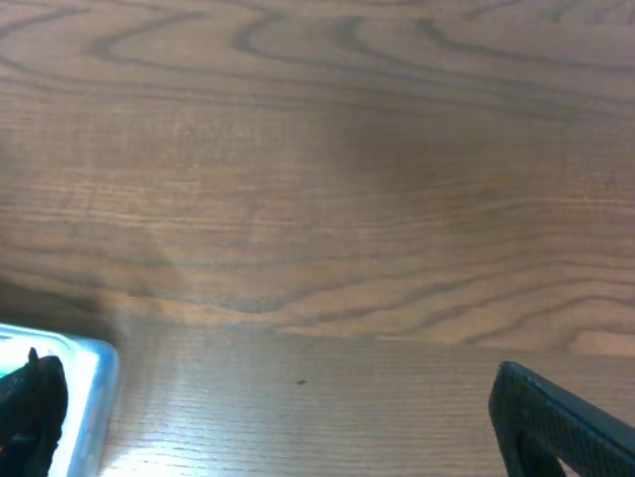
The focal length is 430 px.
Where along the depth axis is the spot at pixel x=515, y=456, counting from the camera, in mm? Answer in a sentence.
In camera coordinates, the spot at pixel x=515, y=456 has a depth of 90 millimeters.
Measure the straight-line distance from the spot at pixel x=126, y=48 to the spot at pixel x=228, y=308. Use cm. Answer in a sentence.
The spot at pixel x=228, y=308 lies at a distance from the spot at pixel x=126, y=48 of about 25.6 centimeters.
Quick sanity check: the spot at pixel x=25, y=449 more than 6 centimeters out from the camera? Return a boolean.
true
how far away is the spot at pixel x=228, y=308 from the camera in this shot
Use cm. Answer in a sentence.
The spot at pixel x=228, y=308 lies at roughly 33.6 centimeters from the camera.
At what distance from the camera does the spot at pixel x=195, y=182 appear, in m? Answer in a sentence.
Along the camera's viewing axis, the spot at pixel x=195, y=182 is 0.356 meters out.
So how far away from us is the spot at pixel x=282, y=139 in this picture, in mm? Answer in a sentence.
The spot at pixel x=282, y=139 is at a depth of 366 millimeters.
